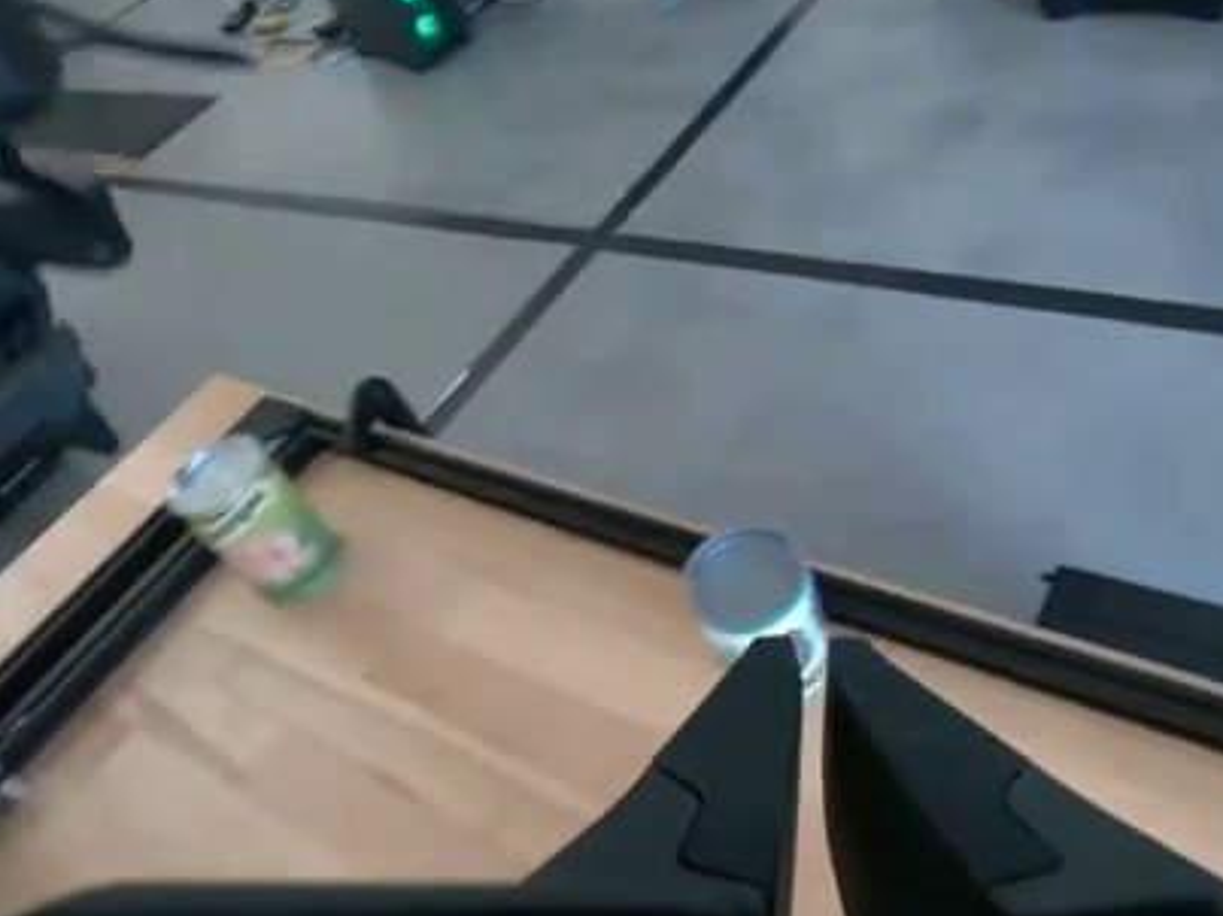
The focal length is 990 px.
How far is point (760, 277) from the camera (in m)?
2.201
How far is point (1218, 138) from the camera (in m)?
2.135
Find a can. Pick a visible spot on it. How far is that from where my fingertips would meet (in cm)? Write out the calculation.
Where the fingertips would meet: pixel (820, 685), depth ≈ 10.9 cm
Can: pixel (250, 514), depth ≈ 63.2 cm
Ahead = object depth - fingertip depth = 63.2 - 10.9 = 52.3 cm
Right of the fingertips ≈ -31.7 cm
Down from the fingertips ≈ -2.1 cm
Total distance = sqrt(ahead^2 + right^2 + down^2) = sqrt(52.3^2 + (-31.7)^2 + (-2.1)^2) = 61.2 cm
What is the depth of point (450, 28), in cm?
343.7
